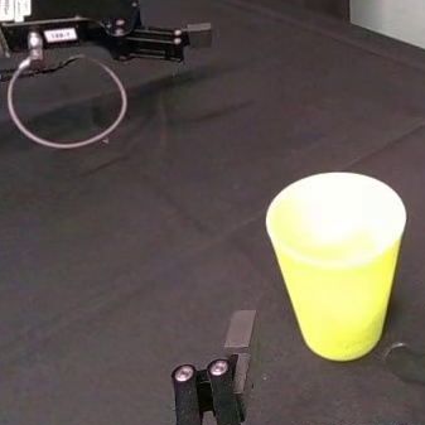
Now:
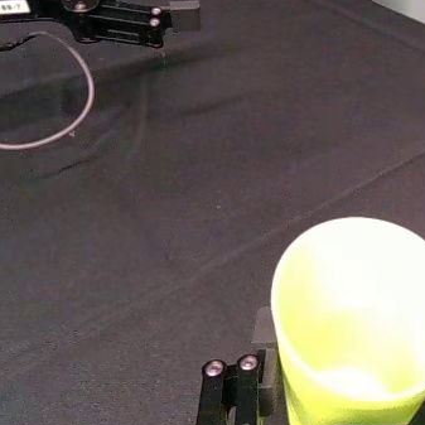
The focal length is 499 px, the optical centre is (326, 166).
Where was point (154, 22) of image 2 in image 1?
[177, 41]
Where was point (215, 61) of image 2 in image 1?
[218, 78]
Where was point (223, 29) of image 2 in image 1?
[223, 52]
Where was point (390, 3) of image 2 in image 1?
[367, 24]
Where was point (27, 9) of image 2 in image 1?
[74, 36]
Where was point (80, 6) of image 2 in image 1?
[118, 31]
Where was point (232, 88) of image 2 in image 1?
[236, 98]
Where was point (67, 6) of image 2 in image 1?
[108, 32]
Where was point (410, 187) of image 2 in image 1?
[389, 163]
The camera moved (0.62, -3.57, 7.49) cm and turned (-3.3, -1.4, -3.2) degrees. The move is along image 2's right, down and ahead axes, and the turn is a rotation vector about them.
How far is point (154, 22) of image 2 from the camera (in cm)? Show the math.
Same point in image 1: (177, 41)
Lens distortion: small
Without the rotation = (177, 41) rotated by (3.3, 1.4, 3.2) degrees = (196, 3)
Parallax in x = 196 − 154 = 42 px
Pixels from centre = 196 − 326 = -130 px
Depth = (focal length × move right − pixels from centre × move ahead) / parallax = (499 × 0.62 − (-130) × 7.49) / 42 = (309.38 − (-973.7)) / 42 = 1283.08 / 42 = 30.5 cm
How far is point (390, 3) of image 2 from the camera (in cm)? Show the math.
Same point in image 1: (367, 24)
Lens distortion: small
Without the rotation = (367, 24) rotated by (3.3, 1.4, 3.2) degrees = (389, -5)
Parallax in y = -5 − 3 = -8 px, too small to triangulate
Estimated depth ≈ 95.8 cm
